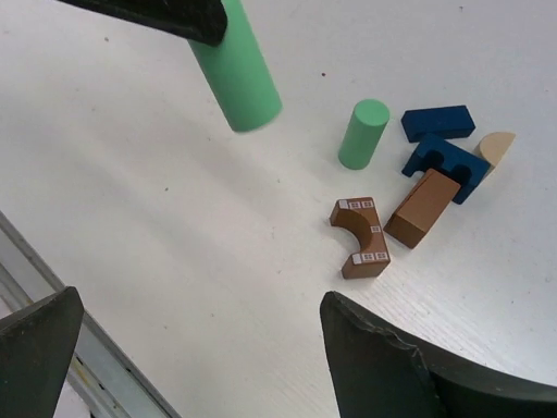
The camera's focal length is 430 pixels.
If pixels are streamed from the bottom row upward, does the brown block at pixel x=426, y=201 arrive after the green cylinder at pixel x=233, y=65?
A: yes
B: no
B
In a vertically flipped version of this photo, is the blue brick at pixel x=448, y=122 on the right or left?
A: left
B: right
B
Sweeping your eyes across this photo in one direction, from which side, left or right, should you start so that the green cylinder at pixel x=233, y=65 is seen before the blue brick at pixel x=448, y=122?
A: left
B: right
A
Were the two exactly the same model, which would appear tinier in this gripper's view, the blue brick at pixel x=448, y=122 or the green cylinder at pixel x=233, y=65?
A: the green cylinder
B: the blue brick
B
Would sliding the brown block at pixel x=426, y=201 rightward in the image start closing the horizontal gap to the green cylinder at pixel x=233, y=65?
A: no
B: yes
A
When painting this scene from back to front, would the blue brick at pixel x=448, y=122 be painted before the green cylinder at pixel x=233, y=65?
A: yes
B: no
A
